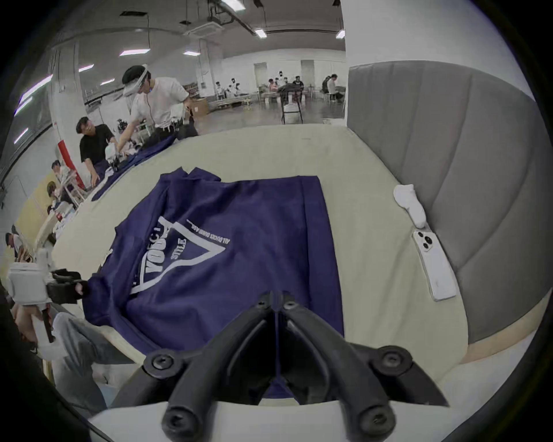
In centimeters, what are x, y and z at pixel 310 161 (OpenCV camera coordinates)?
(11.0, -19.6, 50.1)

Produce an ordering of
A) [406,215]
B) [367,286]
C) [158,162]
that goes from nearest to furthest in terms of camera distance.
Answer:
[367,286] → [406,215] → [158,162]

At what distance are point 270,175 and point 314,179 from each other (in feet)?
0.42

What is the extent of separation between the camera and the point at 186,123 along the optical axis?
1089 millimetres

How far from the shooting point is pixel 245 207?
1.154 feet

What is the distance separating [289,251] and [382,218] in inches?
8.77

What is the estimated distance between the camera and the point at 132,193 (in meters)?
0.51

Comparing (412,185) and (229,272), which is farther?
(412,185)

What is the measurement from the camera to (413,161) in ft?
1.03

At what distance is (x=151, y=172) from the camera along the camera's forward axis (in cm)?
61.6

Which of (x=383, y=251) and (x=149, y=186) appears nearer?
(x=383, y=251)

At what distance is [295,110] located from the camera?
2492 millimetres

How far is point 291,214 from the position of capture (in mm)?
323

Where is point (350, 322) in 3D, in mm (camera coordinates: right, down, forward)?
(104, 143, 188)

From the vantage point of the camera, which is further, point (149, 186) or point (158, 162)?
point (158, 162)

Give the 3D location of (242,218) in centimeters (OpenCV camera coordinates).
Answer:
(-7.0, -0.7, 33.0)

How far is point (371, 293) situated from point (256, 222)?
0.24 meters

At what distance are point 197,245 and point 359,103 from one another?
34.01 inches

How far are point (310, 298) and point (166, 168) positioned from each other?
762 millimetres

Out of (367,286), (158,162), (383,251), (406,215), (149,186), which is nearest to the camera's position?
(367,286)

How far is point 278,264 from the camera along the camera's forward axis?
0.814 feet

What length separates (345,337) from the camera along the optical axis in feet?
0.57

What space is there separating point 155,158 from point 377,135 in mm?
1161
